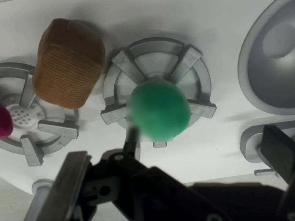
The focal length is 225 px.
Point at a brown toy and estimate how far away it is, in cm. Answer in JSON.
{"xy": [69, 64], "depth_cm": 19.3}
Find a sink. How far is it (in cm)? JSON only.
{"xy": [275, 83], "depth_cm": 28.1}
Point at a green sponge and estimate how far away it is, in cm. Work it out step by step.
Pixel: (161, 111)
Edge pixels: (131, 93), (187, 127)
Apparent size = sqrt((187 - 131)^2 + (127 - 93)^2) = 66 px
Real size ≈ 6.2 cm
Depth = focal length * real size / apparent size = 225 * 6.2 / 66 = 21.1 cm
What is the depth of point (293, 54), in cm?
26.7
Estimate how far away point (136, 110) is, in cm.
20.4
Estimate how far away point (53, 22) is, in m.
0.203
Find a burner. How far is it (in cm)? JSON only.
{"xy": [186, 63], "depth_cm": 24.2}
